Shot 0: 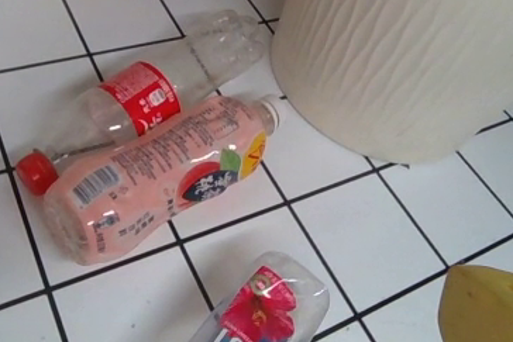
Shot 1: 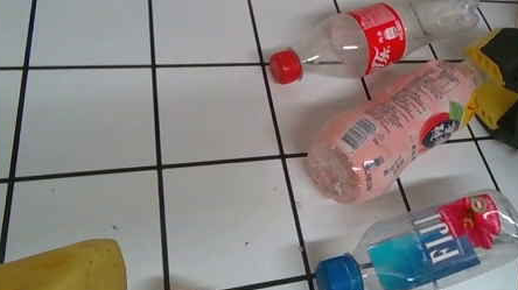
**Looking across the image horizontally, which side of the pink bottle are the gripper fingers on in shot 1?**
left

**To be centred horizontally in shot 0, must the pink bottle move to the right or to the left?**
right

